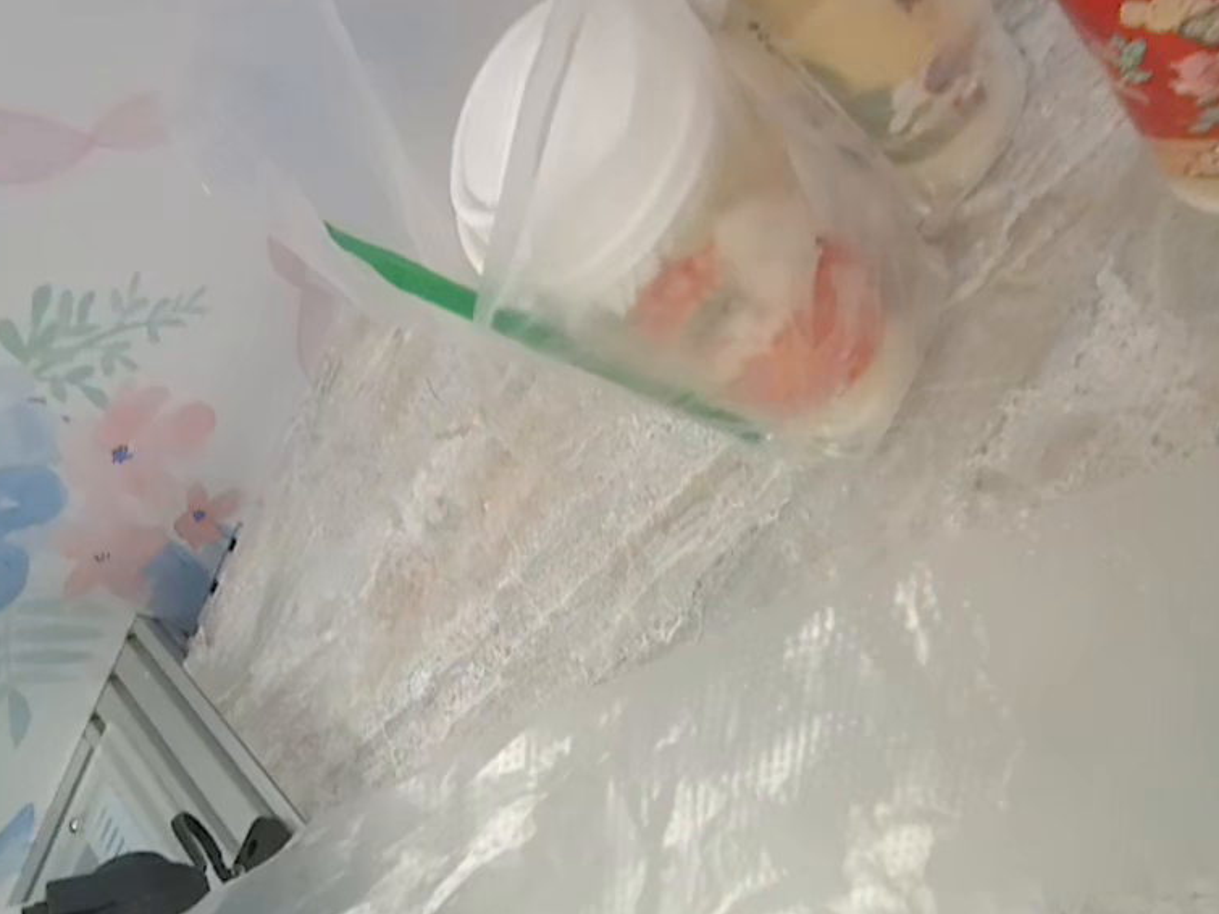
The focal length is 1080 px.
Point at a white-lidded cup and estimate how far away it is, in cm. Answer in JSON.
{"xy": [738, 289], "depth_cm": 32.9}
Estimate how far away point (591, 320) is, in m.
0.309
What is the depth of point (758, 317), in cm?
34.1
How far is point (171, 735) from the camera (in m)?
0.679
